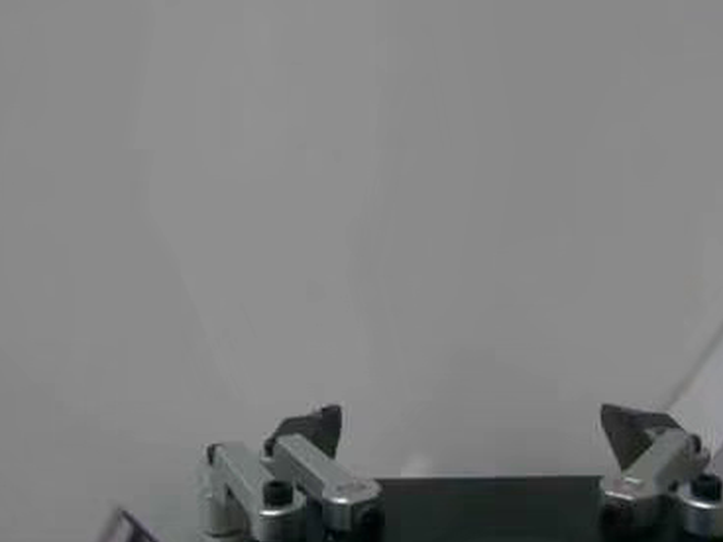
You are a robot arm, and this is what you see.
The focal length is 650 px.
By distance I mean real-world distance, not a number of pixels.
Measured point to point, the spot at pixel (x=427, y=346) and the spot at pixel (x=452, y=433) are one hundred three millimetres apart.
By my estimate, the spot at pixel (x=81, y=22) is seven hundred thirteen millimetres from the camera.
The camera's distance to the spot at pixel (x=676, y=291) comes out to six hundred twenty-four millimetres.
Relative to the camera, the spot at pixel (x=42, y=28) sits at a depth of seven hundred twenty-three millimetres.
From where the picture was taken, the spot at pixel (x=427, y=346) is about seven hundred five millimetres away.
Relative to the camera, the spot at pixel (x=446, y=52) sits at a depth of six hundred thirty-three millimetres.
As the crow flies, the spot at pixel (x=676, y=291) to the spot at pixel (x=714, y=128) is one hundred sixty-five millimetres.
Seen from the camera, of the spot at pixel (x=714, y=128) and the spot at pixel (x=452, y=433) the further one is the spot at pixel (x=452, y=433).
